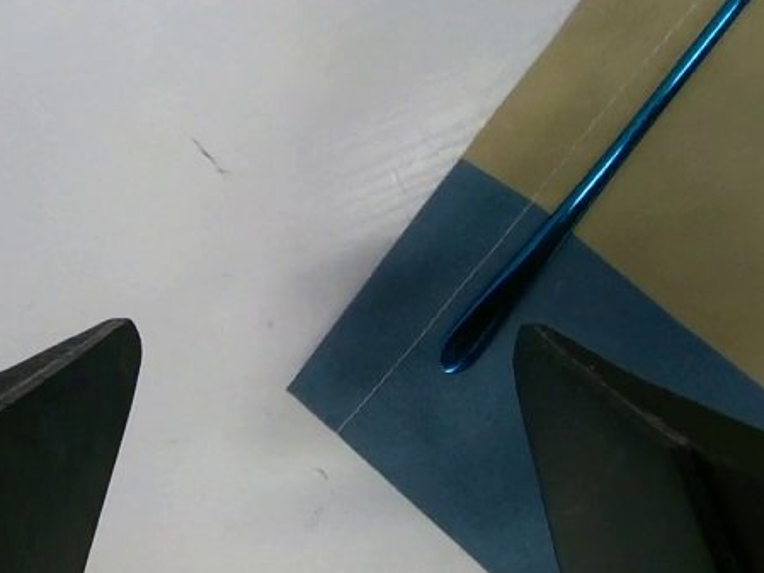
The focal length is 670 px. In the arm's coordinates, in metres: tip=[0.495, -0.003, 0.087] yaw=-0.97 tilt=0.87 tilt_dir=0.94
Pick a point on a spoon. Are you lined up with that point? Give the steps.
Spoon: pixel (461, 347)
Where the gripper would land if lowered vertically: (403, 302)
Error right in the picture ≈ 0.018 m
Error up in the picture ≈ -0.012 m
Picture right, in the arm's axes = (cos(yaw), sin(yaw)) = (cos(-0.97), sin(-0.97)) = (0.565, -0.825)
Picture up, in the arm's axes = (-sin(yaw), cos(yaw)) = (0.825, 0.565)
Move = error right × picture right + error up × picture up = 0.018 × (0.565, -0.825) + (-0.012) × (0.825, 0.565) = (0.000, -0.022) m
New position = tip + move = (0.495, -0.003) + (0.000, -0.022) = (0.495, -0.025) m
Distance to move = √(0.000² + (-0.022)²) = 0.022 m
Lined up (within 0.02 m)? 0.022 ≥ 0.02, so no
